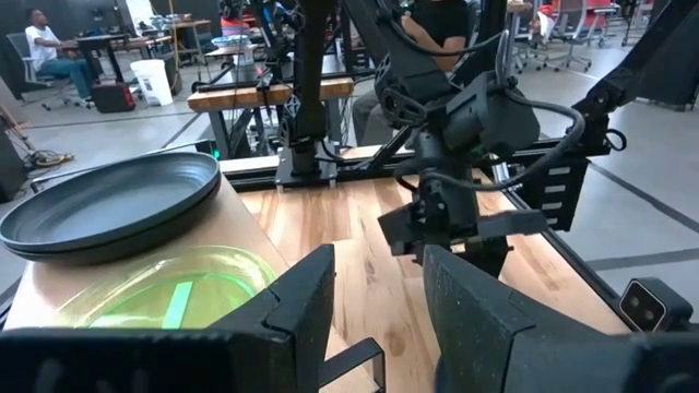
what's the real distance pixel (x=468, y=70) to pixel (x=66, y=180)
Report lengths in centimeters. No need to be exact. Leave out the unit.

67

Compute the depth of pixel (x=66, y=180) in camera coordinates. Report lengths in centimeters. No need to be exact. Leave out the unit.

39

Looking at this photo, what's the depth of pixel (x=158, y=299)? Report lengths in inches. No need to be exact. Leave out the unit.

11

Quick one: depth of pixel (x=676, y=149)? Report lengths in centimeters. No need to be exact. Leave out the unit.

339

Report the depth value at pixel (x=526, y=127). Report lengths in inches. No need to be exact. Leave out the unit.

12

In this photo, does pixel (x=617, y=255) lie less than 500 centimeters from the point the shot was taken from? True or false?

True

